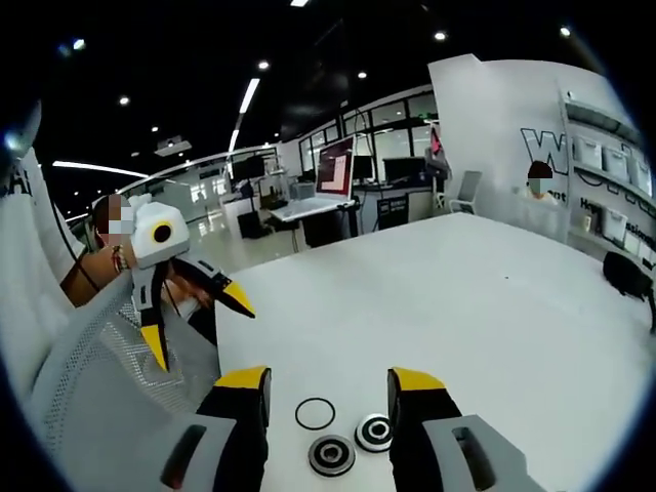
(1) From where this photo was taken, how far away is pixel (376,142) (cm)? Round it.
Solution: 345 cm
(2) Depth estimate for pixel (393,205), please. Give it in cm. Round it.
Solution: 209 cm
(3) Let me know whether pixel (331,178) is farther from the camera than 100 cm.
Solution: no
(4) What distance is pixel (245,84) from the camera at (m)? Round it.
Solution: 2.19 m
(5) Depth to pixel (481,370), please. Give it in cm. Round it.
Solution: 21 cm
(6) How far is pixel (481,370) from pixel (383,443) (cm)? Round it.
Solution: 16 cm
